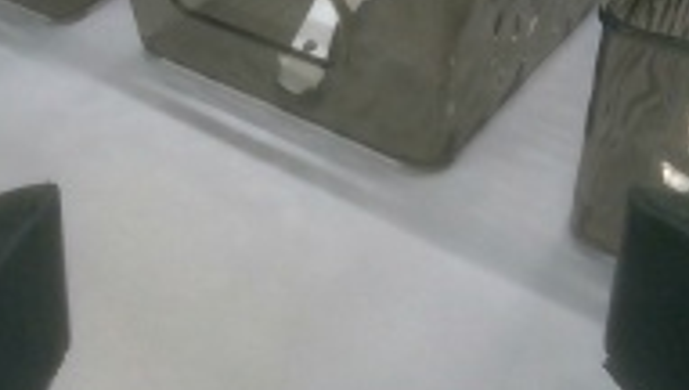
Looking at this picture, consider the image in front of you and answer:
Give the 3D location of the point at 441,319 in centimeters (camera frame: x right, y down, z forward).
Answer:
(2.7, 3.5, 22.6)

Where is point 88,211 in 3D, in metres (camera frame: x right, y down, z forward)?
(-0.089, 0.006, 0.264)

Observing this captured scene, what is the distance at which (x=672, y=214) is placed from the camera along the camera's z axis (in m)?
0.091

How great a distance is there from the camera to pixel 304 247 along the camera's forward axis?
248 mm

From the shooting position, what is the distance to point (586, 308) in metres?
0.226

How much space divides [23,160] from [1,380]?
0.232 metres

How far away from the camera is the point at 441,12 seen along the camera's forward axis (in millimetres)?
224

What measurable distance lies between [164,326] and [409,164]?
0.099 m

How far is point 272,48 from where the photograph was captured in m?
0.269

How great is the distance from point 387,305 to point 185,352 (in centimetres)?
6.0

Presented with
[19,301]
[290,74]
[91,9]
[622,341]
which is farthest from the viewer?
[91,9]

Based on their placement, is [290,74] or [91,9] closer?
[290,74]

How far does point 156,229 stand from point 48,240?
17.6 centimetres

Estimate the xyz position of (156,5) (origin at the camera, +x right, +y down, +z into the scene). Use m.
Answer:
(-0.075, -0.075, 0.304)

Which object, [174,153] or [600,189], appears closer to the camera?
[600,189]

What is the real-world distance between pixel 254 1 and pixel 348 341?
0.123 m

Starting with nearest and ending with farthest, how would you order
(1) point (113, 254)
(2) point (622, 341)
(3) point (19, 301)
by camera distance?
1. (3) point (19, 301)
2. (2) point (622, 341)
3. (1) point (113, 254)

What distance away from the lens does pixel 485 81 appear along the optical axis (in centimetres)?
26.5

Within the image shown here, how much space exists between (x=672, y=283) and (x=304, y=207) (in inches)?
6.98

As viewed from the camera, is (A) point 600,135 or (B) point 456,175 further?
(B) point 456,175

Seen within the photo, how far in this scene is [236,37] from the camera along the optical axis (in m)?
0.282

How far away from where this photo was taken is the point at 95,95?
312 mm

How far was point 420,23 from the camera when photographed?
0.228 meters
